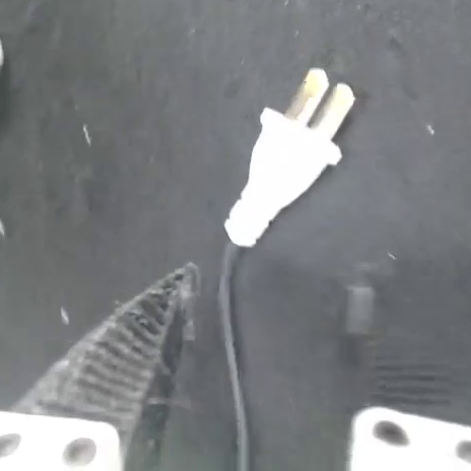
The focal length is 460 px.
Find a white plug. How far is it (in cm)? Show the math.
Position in the image: (294, 148)
Edges: (240, 195), (349, 88)
Apparent size = sqrt((349 - 240)**2 + (195 - 88)**2) = 153 px
Physical size ~ 4.5 cm
Depth = focal length * physical size / apparent size = 460 * 4.5 / 153 = 13.5 cm
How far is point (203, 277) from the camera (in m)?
0.150
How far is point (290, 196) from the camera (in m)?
0.142
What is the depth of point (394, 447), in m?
0.072
